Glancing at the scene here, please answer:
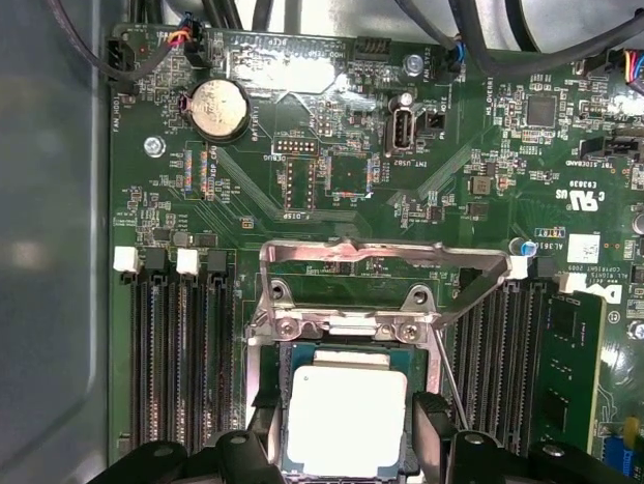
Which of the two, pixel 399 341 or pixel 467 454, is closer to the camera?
pixel 467 454

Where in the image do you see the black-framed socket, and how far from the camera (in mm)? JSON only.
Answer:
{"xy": [283, 372], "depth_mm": 156}

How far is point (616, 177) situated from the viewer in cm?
16.4

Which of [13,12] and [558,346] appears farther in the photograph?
[558,346]

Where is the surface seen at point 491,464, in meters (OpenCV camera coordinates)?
(0.037, 0.049, 0.089)

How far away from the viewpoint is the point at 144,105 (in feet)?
0.496

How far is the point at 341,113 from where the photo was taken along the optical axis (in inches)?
6.14

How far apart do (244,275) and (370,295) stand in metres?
0.049

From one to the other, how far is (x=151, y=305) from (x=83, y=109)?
0.235 feet

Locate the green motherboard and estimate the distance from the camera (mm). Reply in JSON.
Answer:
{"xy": [459, 149], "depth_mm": 159}

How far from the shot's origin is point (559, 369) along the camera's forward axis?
14.8 cm

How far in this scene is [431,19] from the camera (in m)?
0.169

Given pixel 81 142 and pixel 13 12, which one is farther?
pixel 81 142

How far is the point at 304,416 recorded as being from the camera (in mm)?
147

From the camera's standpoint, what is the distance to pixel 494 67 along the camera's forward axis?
14.1 centimetres

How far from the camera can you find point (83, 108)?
137 millimetres

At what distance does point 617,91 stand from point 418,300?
115mm

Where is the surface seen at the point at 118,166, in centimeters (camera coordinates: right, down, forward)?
(-7.5, -2.8, 15.2)

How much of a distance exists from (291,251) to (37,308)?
83 millimetres
